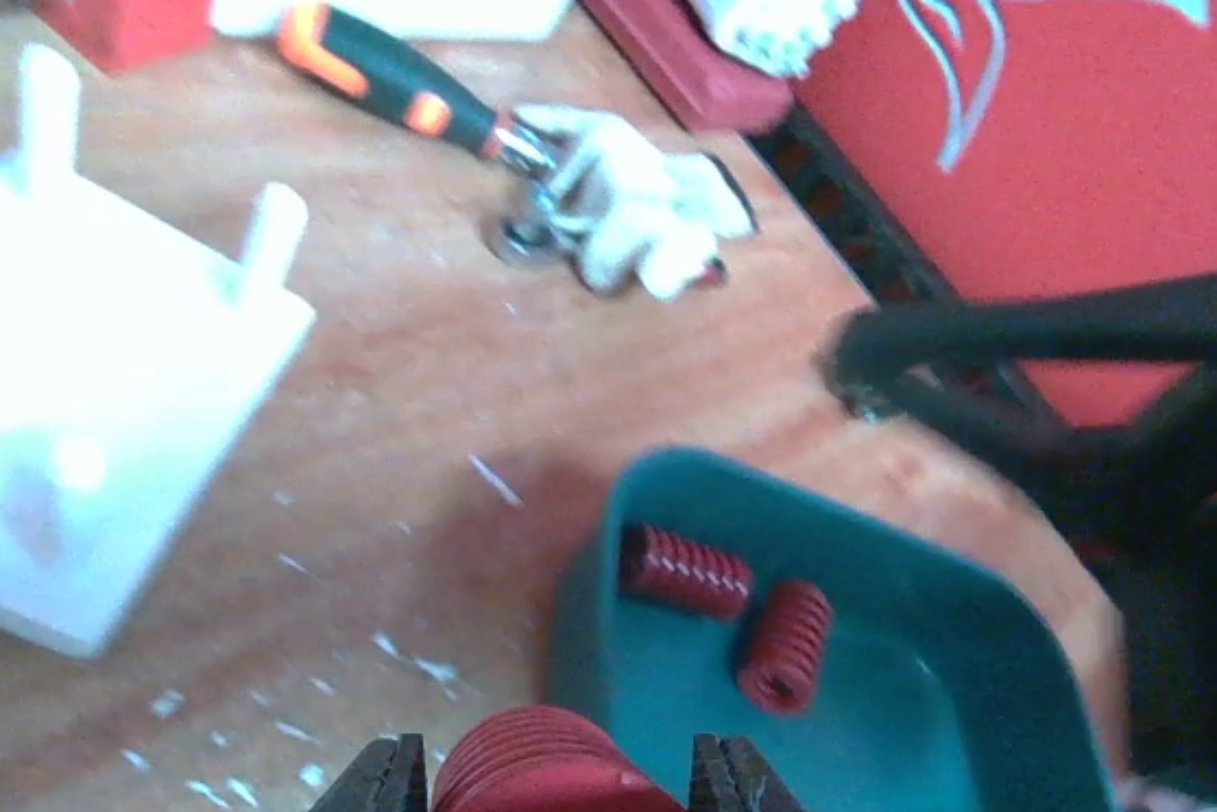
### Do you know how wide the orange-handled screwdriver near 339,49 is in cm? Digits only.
3.5

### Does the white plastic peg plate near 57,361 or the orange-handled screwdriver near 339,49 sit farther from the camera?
orange-handled screwdriver

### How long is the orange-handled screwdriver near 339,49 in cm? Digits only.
14.9

